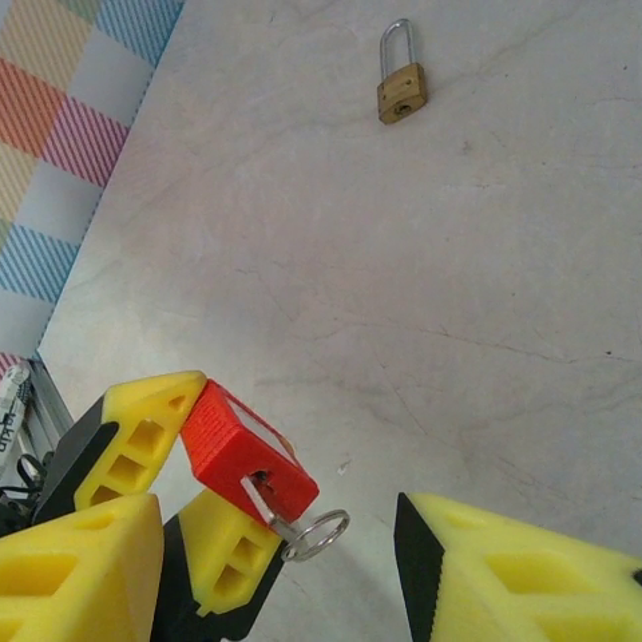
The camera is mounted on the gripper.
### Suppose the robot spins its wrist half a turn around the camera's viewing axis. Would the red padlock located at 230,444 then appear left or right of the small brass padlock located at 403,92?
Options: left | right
right

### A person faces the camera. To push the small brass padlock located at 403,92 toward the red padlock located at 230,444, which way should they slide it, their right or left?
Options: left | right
right

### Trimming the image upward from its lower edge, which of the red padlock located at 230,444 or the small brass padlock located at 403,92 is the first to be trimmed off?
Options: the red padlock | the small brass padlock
the red padlock

